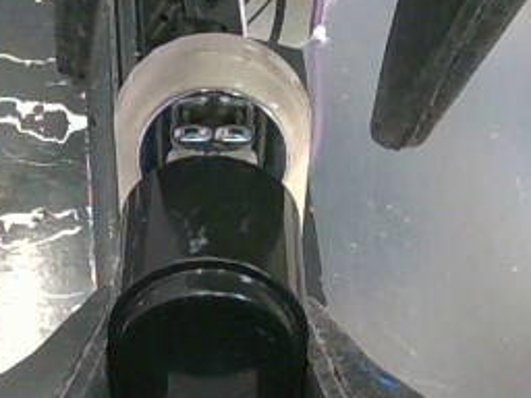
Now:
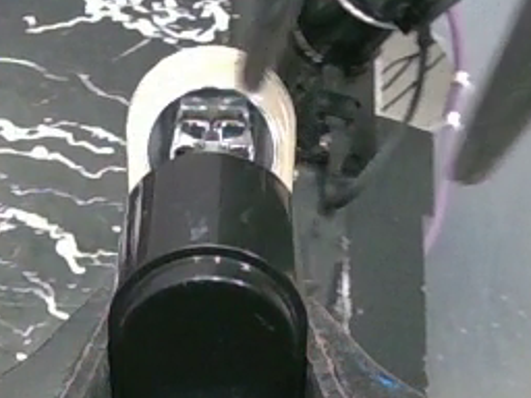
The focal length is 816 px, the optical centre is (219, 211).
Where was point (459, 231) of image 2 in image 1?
[340, 148]
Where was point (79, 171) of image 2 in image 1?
out of view
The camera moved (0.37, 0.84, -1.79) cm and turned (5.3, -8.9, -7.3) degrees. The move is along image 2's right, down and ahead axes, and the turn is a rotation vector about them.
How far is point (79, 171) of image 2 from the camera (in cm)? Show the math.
Same point in image 1: out of view, so can't triangulate
Depth by eye ~ 45.2 cm
